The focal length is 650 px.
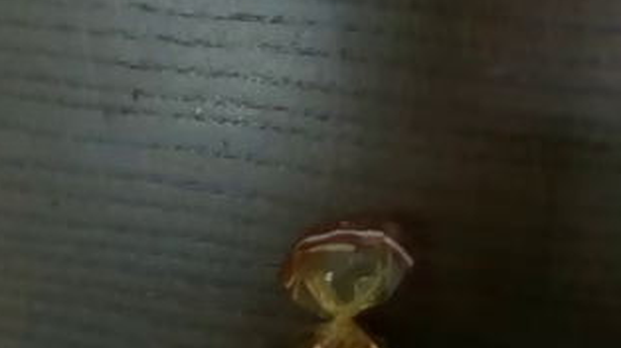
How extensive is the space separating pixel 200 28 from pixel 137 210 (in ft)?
0.09

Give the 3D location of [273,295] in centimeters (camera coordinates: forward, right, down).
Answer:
(9.6, -0.5, 1.8)

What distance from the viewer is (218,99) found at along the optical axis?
0.09 metres

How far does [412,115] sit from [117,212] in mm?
46

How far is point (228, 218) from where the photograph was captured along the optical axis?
3.77 inches

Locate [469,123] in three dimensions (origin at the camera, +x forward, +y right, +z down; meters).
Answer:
(0.087, 0.022, -0.007)

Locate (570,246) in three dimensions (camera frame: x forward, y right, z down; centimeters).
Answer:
(8.8, 3.6, 1.0)

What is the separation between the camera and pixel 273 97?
92 millimetres

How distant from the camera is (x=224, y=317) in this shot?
9.8cm

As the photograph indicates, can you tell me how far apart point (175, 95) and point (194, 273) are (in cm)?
2.6

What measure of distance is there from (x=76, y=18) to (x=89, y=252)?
3.4 cm

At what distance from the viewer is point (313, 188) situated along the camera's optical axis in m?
0.09

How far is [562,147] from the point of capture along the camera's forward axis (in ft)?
0.28

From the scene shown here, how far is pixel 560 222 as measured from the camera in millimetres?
87

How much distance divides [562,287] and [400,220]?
25mm

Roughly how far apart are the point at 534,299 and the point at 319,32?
4.8 centimetres

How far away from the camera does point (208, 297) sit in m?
0.10

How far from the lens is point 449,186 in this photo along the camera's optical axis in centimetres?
8.9
